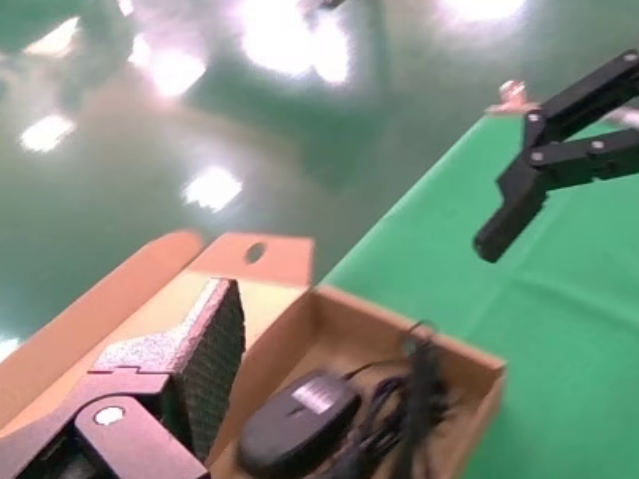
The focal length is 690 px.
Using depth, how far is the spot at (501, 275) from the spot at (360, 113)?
1.68 m

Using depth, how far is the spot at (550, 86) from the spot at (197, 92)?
1.19 m

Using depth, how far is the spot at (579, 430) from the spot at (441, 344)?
0.13 m

